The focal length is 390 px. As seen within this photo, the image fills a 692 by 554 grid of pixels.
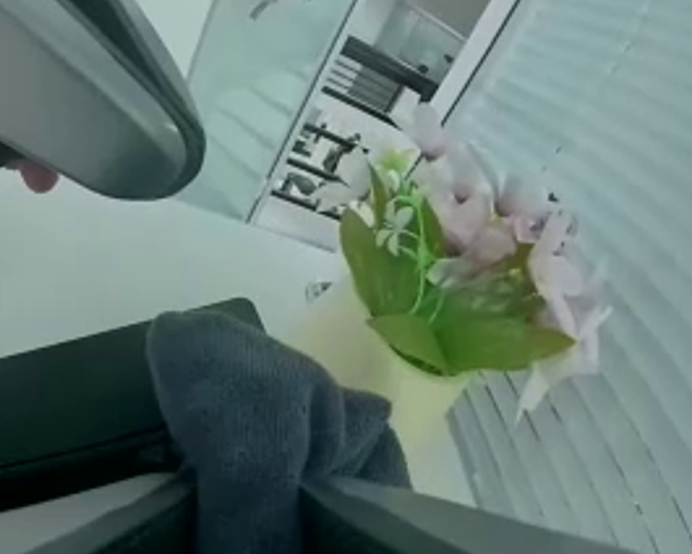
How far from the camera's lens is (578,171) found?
336 mm

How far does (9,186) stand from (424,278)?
0.33 meters

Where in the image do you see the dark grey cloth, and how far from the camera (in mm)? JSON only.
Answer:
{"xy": [238, 469], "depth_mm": 93}

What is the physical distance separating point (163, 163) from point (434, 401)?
0.723 feet

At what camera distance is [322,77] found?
1.36 metres

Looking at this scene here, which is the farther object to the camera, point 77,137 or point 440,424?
point 440,424

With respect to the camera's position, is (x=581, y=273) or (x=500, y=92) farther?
(x=500, y=92)

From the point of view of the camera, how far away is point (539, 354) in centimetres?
19.6

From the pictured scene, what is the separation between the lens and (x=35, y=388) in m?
0.11

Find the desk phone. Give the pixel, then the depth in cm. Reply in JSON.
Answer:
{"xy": [24, 406], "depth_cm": 10.8}

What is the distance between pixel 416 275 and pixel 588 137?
0.24 m

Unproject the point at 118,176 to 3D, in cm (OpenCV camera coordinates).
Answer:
(-5.2, -2.4, 8.0)

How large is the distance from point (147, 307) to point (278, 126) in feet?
4.41

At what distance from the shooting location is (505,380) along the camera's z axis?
0.34 meters

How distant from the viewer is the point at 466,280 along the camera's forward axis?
0.787 feet

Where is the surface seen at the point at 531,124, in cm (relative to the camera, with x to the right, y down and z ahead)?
(19.9, -15.6, 39.9)

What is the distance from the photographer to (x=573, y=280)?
0.652 feet

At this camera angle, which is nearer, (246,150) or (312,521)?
(312,521)

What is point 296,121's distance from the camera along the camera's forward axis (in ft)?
4.77
